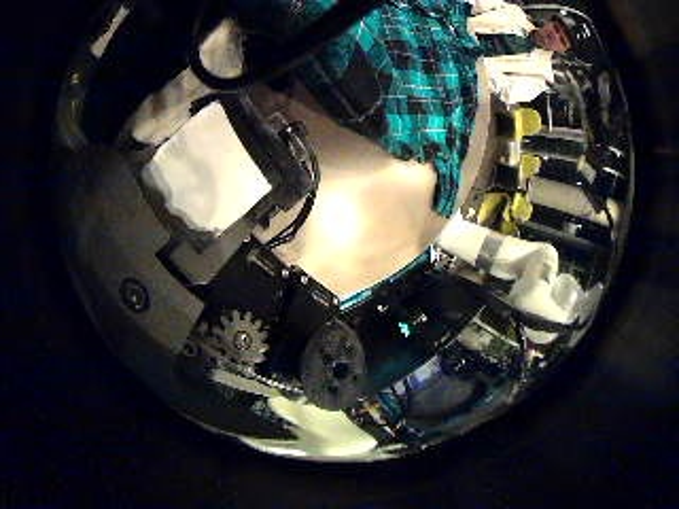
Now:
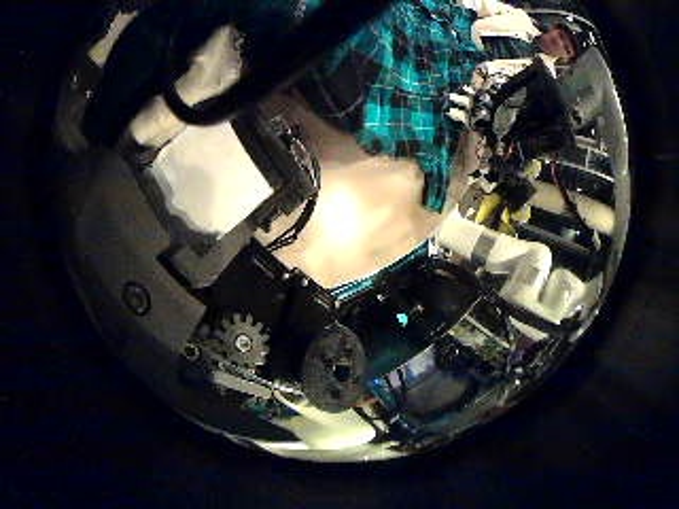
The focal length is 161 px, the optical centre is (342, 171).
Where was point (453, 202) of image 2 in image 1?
[456, 204]
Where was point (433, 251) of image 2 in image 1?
[436, 257]
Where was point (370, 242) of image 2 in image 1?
[369, 252]
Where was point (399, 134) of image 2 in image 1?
moved
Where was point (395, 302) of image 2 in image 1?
[397, 312]
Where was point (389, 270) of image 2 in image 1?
[391, 279]
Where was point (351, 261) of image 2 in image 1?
[349, 273]
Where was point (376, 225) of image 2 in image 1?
[375, 234]
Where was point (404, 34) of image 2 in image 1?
moved
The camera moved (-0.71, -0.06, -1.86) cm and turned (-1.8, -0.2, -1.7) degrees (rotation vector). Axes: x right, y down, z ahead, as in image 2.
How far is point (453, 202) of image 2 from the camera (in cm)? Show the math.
Match in image 1: (456, 204)
Lens distortion: too large to triangulate
Depth ≈ 29.8 cm
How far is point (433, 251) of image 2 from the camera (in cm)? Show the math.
Match in image 1: (436, 257)
Lens distortion: too large to triangulate
Depth ≈ 39.6 cm
